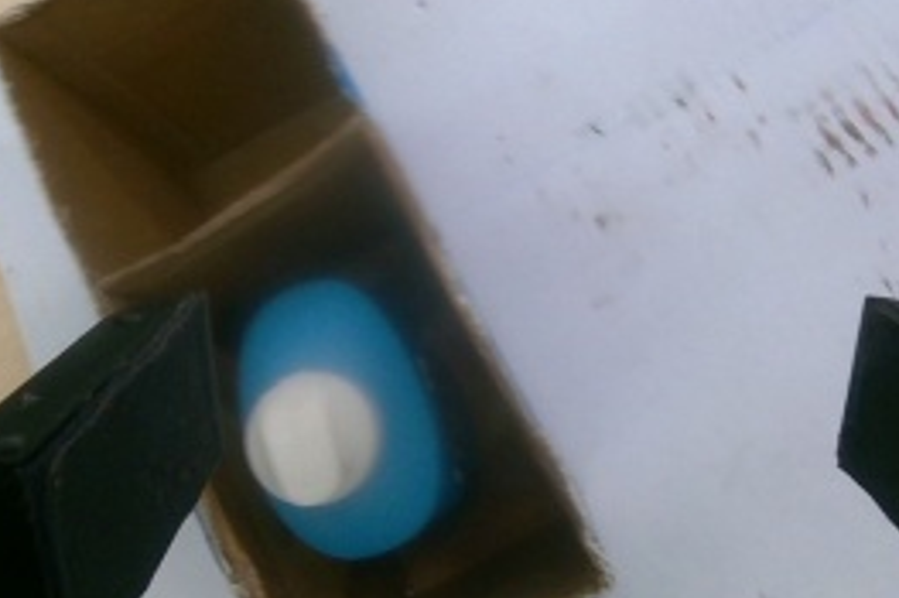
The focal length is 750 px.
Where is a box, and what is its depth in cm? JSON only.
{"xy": [199, 39], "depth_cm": 30.2}
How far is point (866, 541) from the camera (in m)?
0.350
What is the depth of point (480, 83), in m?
0.398
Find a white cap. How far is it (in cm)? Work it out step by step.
Pixel: (312, 428)
Edge pixels: (247, 439), (381, 439)
Span in the image = 381 - 247 = 134 px
True span ~ 3.2 cm
Distance = focal length * true span / span in the image = 750 * 3.2 / 134 = 17.9 cm
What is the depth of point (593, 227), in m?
0.382
